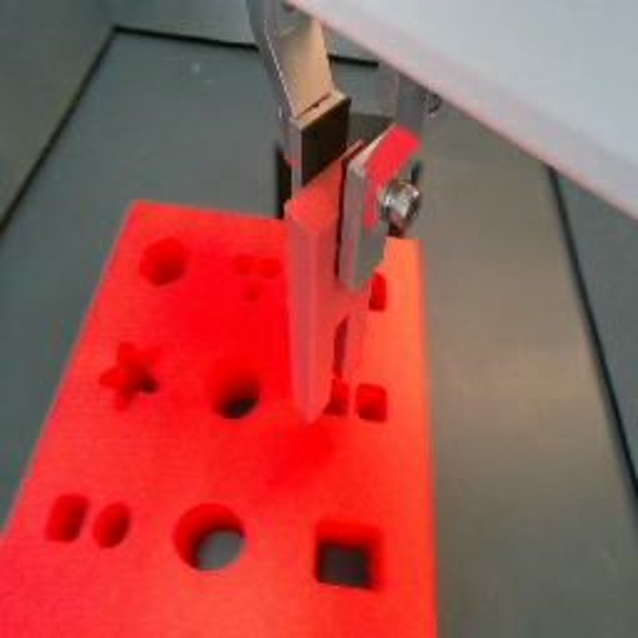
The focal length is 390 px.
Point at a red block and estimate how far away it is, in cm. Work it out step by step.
Pixel: (173, 422)
Opposite edges: (48, 419), (424, 419)
Apparent size = 424 − 48 = 376 px
Physical size ≈ 22.6 cm
Distance from the camera = focal length × physical size ÷ apparent size = 390 × 22.6 ÷ 376 = 23.4 cm
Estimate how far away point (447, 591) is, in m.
0.246
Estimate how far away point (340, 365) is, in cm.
19.8
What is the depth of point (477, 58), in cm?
6.3
